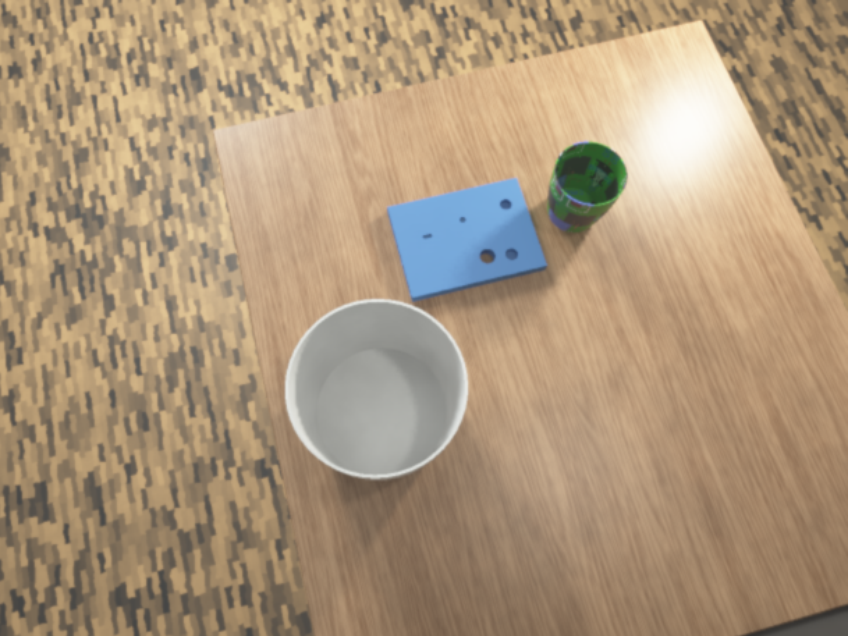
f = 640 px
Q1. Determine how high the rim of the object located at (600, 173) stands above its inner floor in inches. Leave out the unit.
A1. 3

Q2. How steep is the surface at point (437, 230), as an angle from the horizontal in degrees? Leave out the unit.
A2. 1

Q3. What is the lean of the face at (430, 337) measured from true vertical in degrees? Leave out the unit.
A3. 4

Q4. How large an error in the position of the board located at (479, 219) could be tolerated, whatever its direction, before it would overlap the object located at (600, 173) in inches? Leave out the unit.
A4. 1

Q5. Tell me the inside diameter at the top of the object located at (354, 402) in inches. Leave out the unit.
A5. 7

